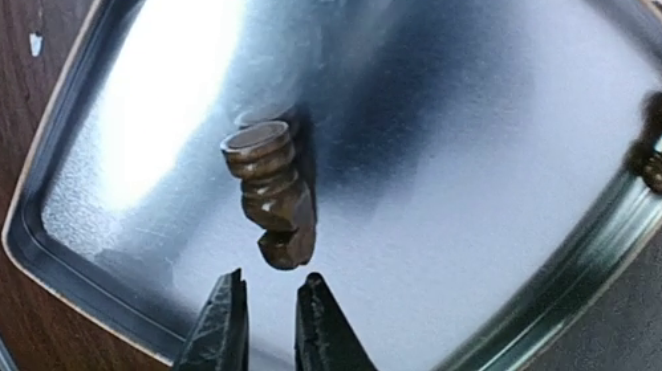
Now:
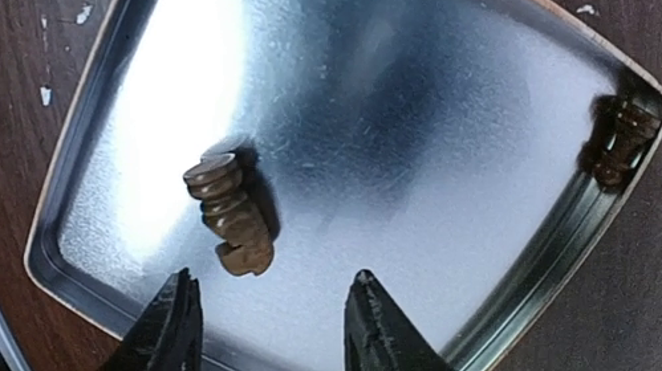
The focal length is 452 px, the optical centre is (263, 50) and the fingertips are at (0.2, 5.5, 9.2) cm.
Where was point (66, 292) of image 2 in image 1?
[50, 273]
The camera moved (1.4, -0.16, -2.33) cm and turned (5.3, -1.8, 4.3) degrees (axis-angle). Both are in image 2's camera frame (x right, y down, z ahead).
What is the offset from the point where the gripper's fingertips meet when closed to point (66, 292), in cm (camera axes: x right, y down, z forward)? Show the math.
In image 1: (50, 273)
Lens distortion: too large to triangulate
Estimated depth ≈ 13.9 cm
Right of the camera ≈ -7.2 cm
Down from the camera ≈ 8.9 cm
From the fingertips = (right, down, depth) − fingertips = (-7.2, 8.9, 13.9) − (0.2, 5.5, 9.2) = (-7.4, 3.4, 4.7) cm
Between the fingers? no
